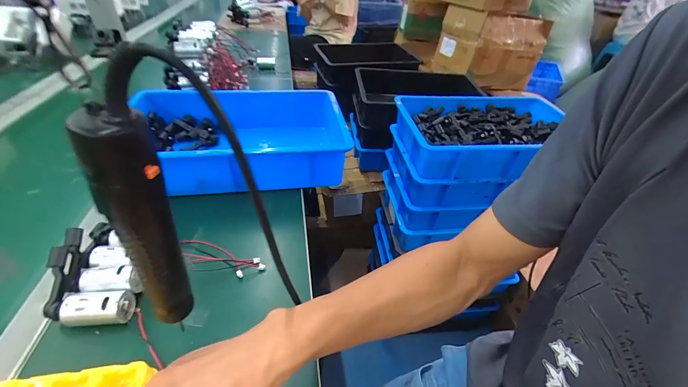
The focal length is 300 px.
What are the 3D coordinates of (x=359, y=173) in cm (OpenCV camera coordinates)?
(5.3, -7.0, 104.8)

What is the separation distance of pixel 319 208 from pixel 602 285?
101.3 cm

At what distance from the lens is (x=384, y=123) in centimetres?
94.5

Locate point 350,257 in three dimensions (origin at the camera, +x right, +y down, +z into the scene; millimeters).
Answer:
(28, 260, 1241)

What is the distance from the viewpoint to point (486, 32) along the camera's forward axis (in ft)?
3.648

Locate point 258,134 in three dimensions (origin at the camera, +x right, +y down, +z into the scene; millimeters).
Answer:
(-203, -140, 723)

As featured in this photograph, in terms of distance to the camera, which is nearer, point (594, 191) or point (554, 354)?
point (594, 191)

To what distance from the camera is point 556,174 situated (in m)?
0.240

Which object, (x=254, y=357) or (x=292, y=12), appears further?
(x=292, y=12)

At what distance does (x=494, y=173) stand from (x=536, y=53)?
895mm

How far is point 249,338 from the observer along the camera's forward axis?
227 millimetres

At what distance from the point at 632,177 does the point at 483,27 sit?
1.129 meters

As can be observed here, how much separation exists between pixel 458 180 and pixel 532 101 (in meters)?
0.381

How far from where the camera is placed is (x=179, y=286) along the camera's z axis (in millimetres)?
254

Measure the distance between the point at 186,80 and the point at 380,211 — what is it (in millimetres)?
672

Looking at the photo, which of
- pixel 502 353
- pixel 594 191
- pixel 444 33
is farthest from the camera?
pixel 444 33

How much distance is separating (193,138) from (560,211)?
633 millimetres

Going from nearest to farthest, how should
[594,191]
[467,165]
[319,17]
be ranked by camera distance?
1. [594,191]
2. [467,165]
3. [319,17]

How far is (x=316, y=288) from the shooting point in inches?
50.18

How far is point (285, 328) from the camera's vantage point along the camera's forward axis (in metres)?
0.232

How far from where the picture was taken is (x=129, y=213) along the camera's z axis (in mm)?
189

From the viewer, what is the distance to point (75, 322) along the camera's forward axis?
329 millimetres

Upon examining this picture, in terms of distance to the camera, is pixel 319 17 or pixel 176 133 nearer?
pixel 176 133
